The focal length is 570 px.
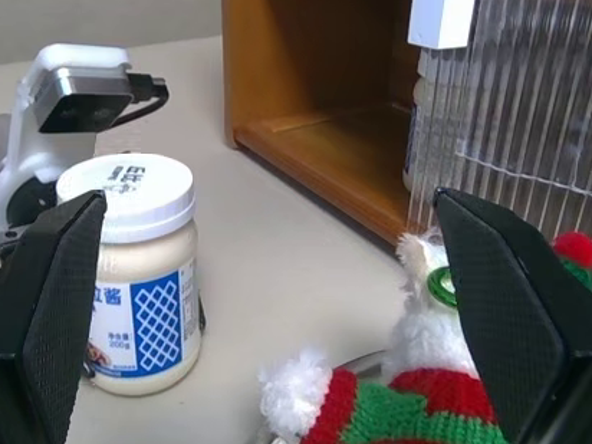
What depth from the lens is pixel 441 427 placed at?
0.549 feet

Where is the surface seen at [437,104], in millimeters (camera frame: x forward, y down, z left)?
(289, -59, -70)

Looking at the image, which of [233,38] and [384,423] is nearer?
[384,423]

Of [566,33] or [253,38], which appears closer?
[566,33]

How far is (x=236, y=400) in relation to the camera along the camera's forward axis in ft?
0.878

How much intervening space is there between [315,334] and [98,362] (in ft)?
0.374

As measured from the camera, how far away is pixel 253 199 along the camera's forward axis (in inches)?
16.41

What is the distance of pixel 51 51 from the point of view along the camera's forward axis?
0.241 meters

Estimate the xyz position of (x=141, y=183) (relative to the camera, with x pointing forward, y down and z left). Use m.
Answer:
(0.230, -0.016, 0.064)

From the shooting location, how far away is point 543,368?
0.252 ft

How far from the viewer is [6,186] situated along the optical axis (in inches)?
11.02

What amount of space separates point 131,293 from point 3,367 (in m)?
0.162

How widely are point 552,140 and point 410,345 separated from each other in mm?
119

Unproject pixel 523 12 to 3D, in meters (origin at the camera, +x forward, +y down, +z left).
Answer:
(0.241, -0.088, -0.094)

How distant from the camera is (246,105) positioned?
45.6 cm

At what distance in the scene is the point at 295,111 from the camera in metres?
0.480

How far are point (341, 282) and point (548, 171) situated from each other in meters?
0.130

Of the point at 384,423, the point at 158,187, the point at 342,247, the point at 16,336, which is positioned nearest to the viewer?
the point at 16,336

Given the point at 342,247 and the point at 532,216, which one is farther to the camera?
the point at 342,247

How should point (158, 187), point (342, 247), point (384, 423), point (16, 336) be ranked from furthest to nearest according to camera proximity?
point (342, 247)
point (158, 187)
point (384, 423)
point (16, 336)

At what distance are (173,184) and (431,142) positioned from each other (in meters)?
0.141

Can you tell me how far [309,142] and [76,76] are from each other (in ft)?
0.747

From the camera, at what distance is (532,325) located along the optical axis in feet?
0.261
